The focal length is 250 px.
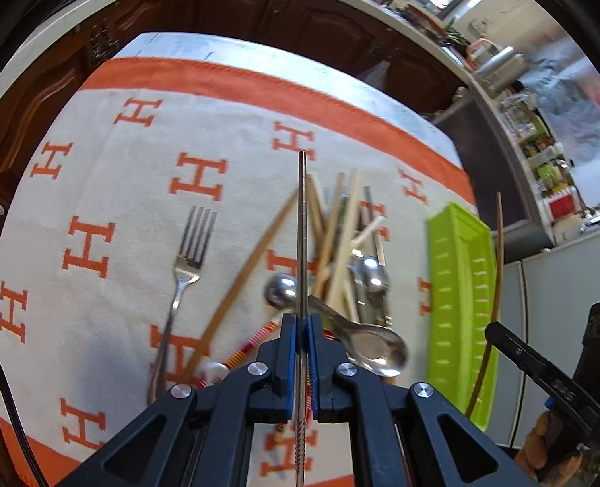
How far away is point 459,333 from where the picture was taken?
7.76 inches

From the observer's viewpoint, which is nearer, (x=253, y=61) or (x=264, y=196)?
(x=264, y=196)

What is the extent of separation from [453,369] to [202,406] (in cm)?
23.8

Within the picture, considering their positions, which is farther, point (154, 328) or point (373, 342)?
point (373, 342)

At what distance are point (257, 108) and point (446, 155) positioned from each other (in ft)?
1.215

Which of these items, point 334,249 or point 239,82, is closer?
point 334,249

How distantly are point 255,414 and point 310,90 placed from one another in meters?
0.338

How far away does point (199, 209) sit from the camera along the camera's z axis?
17.5 cm

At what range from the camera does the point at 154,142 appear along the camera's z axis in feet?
0.575

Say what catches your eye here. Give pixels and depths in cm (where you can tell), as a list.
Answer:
- fork (187, 265): 15.8 cm
- metal chopstick (303, 229)

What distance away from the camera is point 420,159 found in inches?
12.93

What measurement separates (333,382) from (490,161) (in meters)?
0.875

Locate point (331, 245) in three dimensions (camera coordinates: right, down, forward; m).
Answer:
(0.025, 0.001, 0.195)

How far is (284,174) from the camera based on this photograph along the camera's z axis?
0.707 feet

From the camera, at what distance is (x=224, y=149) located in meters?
0.199

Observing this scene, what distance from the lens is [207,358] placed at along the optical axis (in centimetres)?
14.3

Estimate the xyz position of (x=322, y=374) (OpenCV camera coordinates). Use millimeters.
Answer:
(8, 42, 71)

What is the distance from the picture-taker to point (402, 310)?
0.726ft
